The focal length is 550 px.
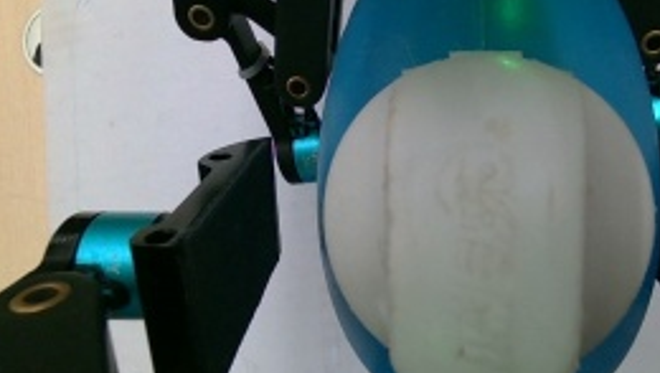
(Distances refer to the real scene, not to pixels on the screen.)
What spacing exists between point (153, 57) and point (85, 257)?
0.333 metres

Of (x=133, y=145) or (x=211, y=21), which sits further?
(x=133, y=145)

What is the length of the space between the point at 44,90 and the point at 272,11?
1.127 ft

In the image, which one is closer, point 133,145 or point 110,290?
point 110,290

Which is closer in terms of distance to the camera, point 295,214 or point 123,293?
point 123,293

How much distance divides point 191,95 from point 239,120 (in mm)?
39

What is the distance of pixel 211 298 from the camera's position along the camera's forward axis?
0.082m

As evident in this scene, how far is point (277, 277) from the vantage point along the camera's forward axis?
364mm

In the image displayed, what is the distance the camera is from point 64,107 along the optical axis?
410 mm

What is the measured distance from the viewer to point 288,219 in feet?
1.188

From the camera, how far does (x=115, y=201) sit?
0.399 metres

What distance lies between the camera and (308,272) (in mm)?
358

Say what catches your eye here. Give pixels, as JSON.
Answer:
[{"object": "bottle", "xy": [488, 173]}]

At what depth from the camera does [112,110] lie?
0.399 metres

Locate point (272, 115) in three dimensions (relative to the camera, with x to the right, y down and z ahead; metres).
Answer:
(-0.014, -0.018, 0.139)

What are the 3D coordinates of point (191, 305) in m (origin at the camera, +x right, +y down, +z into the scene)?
(-0.018, 0.015, 0.076)

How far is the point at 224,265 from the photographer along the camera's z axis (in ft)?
0.280
